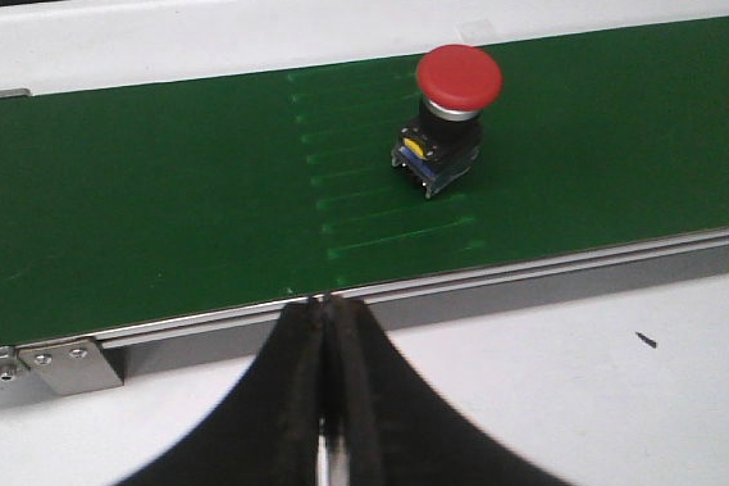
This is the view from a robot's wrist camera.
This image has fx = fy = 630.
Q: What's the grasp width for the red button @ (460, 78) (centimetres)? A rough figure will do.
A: 4 centimetres.
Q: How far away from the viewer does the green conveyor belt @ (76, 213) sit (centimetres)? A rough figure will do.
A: 32 centimetres.
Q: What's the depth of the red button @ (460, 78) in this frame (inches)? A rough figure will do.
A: 11 inches.
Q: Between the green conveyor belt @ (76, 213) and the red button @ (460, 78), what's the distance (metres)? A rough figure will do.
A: 0.20 metres.
